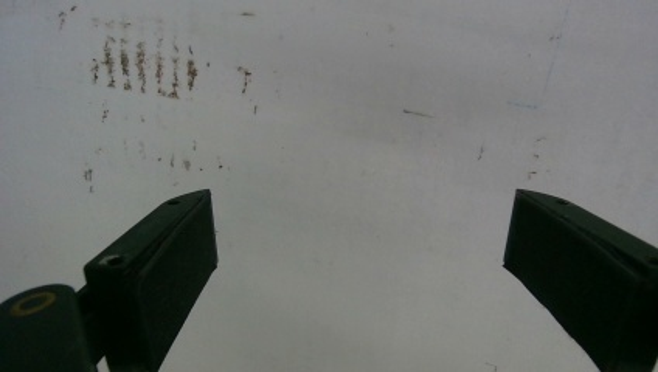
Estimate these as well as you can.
camera-nearest of the point at <131, 357> and the point at <207, 121>: point at <131, 357>
the point at <30, 334> range from camera (m): 0.053
the point at <196, 64> depth value (m): 0.196
proximity winner the point at <579, 202> vs the point at <317, 351>: point at <579, 202>
